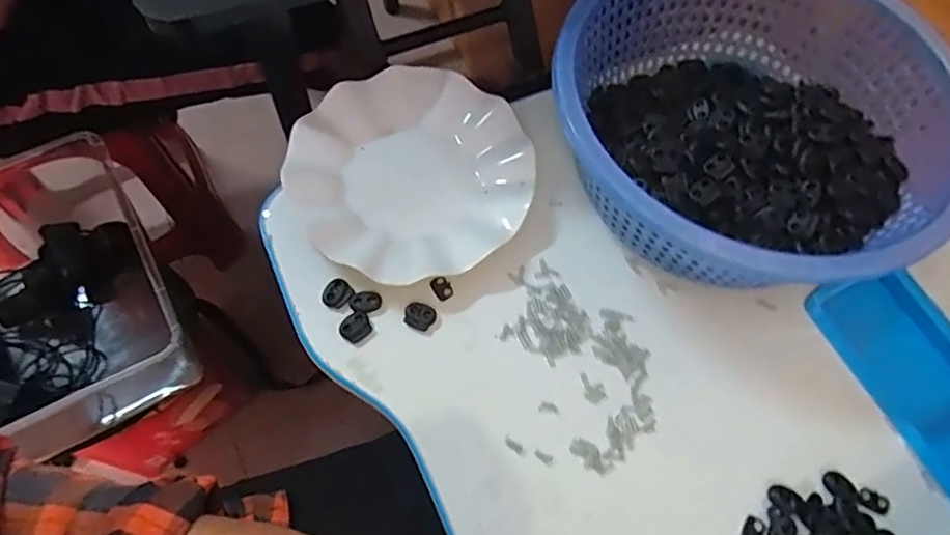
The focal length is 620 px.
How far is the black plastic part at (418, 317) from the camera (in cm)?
43.1
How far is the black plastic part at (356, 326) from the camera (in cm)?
42.5
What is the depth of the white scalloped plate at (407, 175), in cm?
46.9
